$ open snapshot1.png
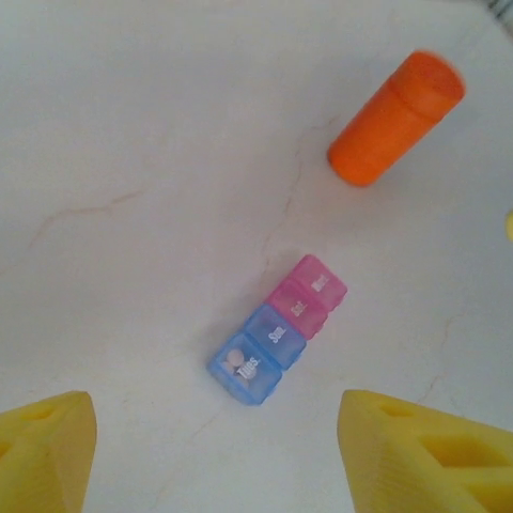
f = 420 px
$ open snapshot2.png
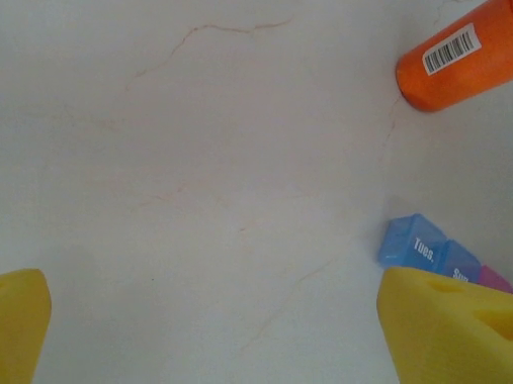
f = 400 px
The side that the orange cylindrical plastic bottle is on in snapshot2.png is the right.
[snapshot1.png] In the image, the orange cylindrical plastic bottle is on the right.
